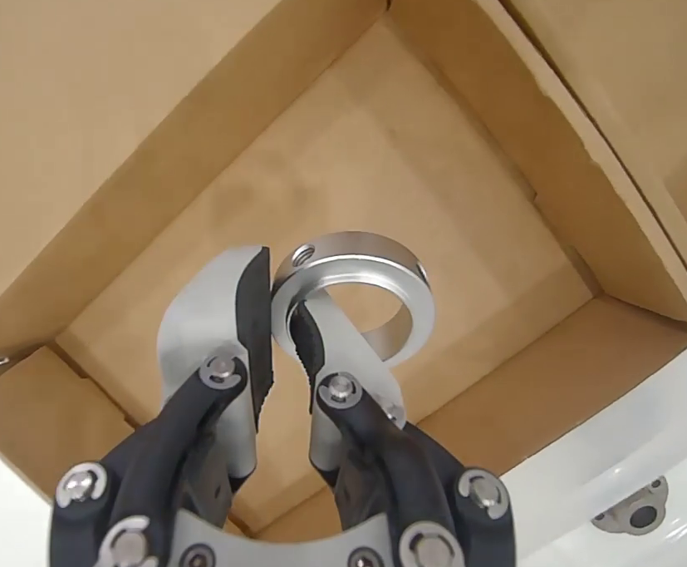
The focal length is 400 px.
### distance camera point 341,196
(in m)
Approximately 0.232 metres

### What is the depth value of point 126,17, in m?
Approximately 0.171 metres

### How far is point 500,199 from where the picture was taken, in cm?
Approximately 23.7 centimetres

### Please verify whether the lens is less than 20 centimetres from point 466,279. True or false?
False

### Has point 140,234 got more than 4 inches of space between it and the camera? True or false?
True

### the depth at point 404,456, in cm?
Approximately 7.5 centimetres

